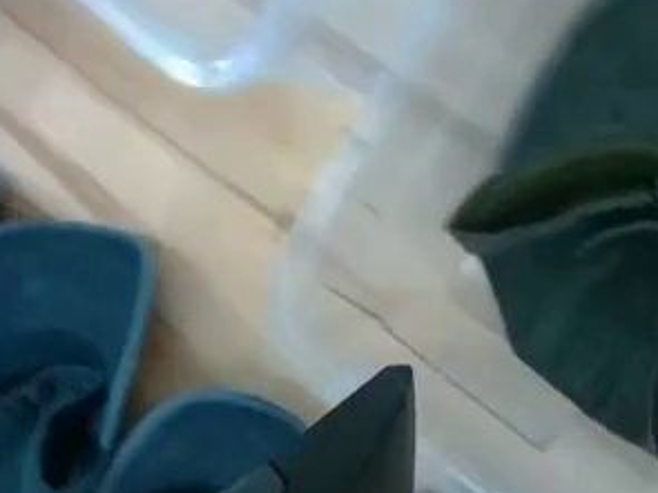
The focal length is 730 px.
Prompt: quick q: pixel <199, 427> under 80 centimetres from the cam? Return a boolean.
Response: True

Prompt: Pixel <94, 242> vs pixel <449, 436>: is the first one farther from the camera? Return a boolean.
Response: True

Prompt: Guess how far the bin at <438, 384> is from the lens. A rough figure will do. Say it as you would aloud.
Response: Forty-two centimetres.

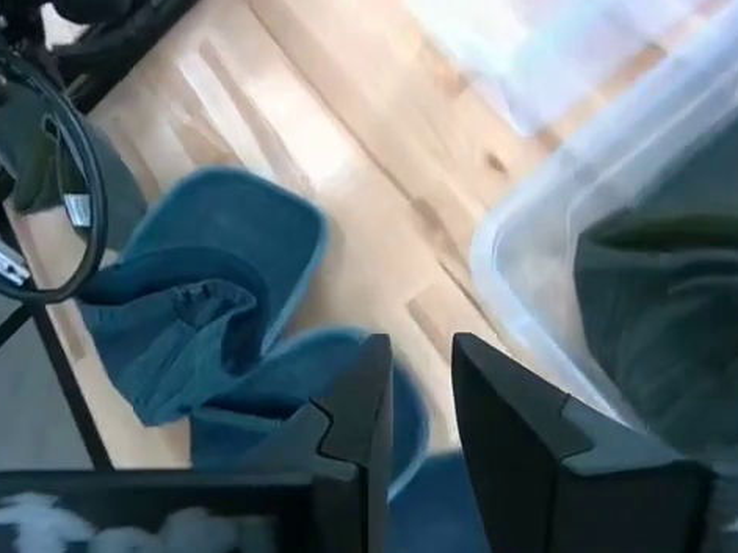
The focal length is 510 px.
Prompt: quick q: the grey-green hat at <698, 309> under 60 centimetres from the cam? Return a boolean.
Response: True

Prompt: Pixel <419, 99> vs pixel <132, 169>: is the first one farther from the camera? Return a boolean.
Response: False

Prompt: Guess how far pixel <240, 61> is from the lens. A rough figure will do. Say it as you would aloud.
Response: Fifty-two centimetres.

